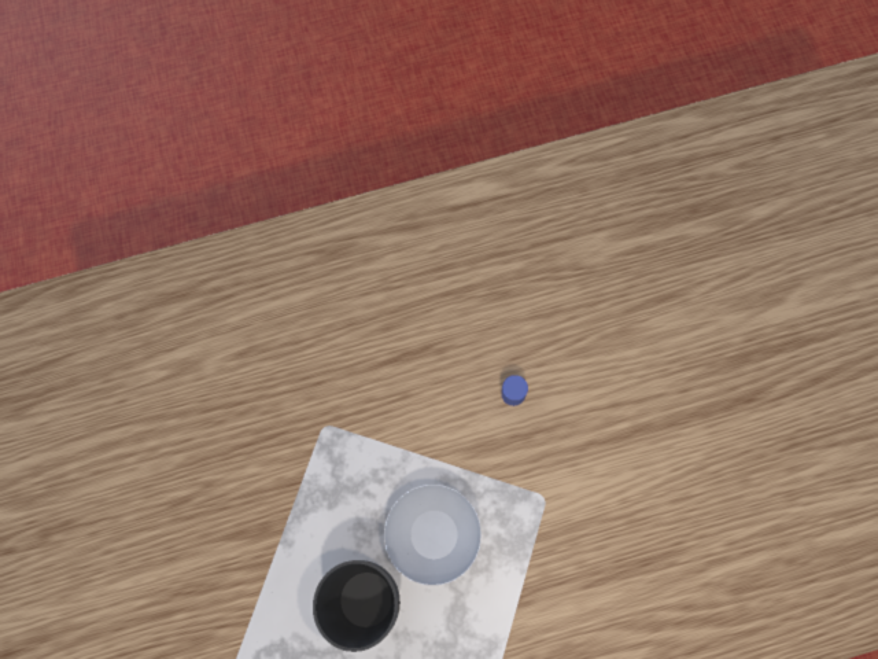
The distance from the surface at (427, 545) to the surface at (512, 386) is 9.1 in.
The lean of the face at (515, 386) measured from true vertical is 90 degrees.
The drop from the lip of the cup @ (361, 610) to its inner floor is 3.7 in.
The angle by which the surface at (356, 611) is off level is 0 degrees.
